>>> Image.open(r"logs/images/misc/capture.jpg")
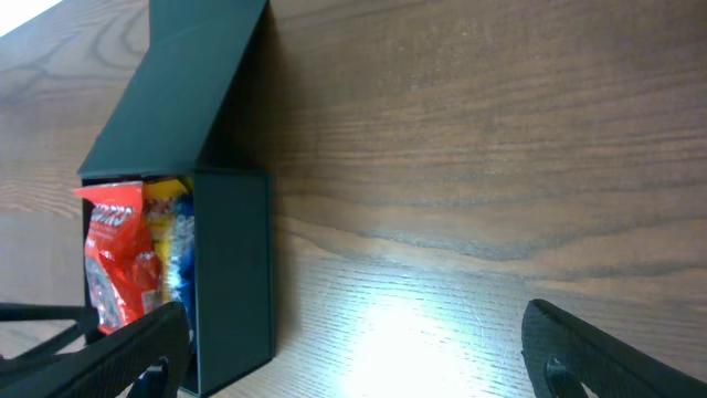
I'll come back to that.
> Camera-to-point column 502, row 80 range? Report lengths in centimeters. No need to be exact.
23 cm
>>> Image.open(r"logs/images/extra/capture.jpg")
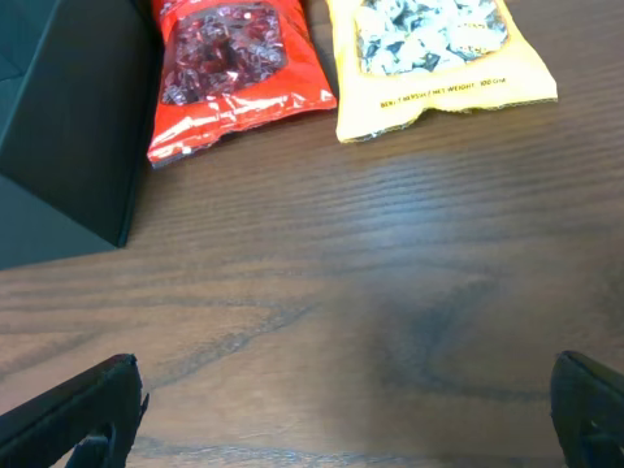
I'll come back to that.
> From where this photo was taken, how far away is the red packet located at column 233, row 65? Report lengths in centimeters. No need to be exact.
25 cm
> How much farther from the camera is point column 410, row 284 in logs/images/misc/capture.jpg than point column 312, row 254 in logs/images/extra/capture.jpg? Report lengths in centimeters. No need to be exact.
6 cm
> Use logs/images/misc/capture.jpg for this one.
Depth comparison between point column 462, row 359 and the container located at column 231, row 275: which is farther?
the container located at column 231, row 275
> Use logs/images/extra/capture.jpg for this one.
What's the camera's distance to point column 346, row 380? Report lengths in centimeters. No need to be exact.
18 cm
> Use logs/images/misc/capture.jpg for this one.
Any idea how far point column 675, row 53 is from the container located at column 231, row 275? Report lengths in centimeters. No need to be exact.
32 cm
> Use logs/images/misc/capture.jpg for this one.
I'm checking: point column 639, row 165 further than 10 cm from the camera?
yes
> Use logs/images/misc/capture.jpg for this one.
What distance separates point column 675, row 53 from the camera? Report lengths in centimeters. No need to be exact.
19 cm
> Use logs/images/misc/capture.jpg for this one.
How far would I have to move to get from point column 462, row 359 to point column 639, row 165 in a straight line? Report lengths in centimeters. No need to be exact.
16 cm
